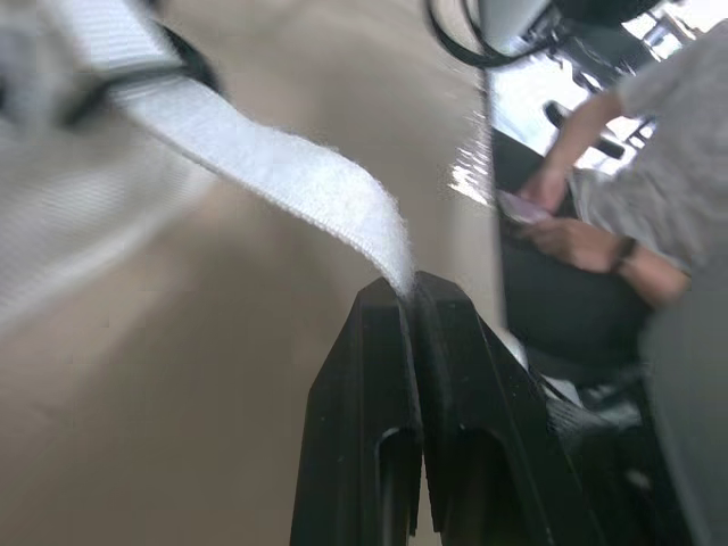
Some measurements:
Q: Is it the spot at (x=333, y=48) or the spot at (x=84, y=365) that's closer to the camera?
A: The spot at (x=84, y=365)
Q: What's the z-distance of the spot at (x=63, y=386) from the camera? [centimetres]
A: Around 9 cm
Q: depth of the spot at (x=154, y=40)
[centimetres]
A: Around 9 cm
